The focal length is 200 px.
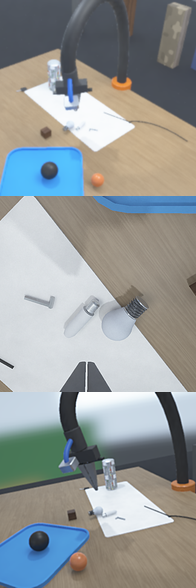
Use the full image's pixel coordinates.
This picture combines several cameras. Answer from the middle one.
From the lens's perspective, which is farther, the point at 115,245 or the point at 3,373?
the point at 3,373

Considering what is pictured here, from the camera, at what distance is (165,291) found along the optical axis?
0.210m

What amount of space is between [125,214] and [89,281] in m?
0.072

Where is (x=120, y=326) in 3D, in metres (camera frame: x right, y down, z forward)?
(0.022, 0.031, 0.194)

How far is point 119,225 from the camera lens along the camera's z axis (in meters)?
0.187

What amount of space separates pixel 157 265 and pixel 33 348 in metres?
0.177

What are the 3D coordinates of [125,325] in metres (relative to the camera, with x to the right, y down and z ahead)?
(0.026, 0.030, 0.195)

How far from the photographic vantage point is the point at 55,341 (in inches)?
9.63

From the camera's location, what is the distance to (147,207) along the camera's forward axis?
169mm

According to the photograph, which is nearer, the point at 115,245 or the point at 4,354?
the point at 115,245

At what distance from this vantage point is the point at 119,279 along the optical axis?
8.20 inches

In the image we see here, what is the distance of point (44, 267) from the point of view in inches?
8.13

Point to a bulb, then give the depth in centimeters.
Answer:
(123, 319), 19.4 centimeters

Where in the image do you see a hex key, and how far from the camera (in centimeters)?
[41, 302], 21.9 centimeters

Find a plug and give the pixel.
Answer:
(81, 318)

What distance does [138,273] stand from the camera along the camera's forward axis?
204 millimetres

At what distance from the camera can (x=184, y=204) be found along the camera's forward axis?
0.173 metres

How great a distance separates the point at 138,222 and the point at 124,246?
2.5cm

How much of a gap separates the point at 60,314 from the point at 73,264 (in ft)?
0.204
